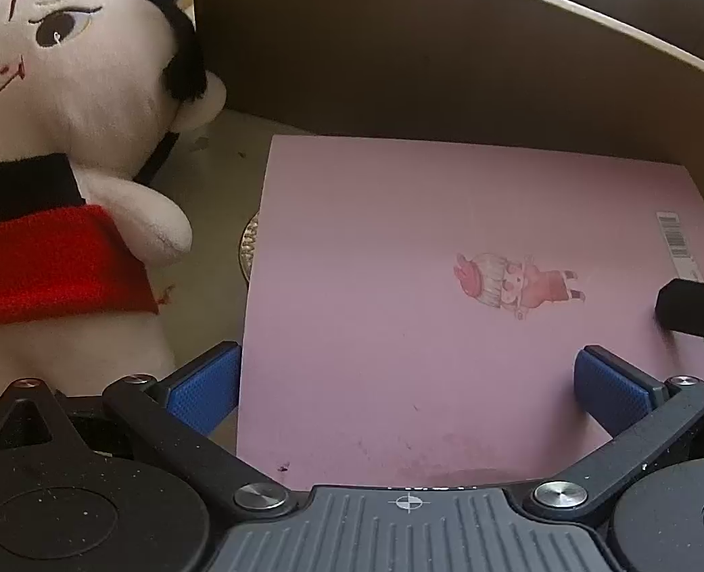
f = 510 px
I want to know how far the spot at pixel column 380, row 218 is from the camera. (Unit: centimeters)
It's roughly 17.1 centimeters from the lens.
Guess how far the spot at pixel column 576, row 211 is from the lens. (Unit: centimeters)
17.8 centimeters or so.
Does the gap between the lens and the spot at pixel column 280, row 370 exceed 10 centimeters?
Yes.
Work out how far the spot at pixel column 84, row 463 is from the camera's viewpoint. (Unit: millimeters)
69 millimeters.
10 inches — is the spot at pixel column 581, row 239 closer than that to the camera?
Yes.
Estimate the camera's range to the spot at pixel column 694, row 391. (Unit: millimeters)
Maybe 83 millimeters.
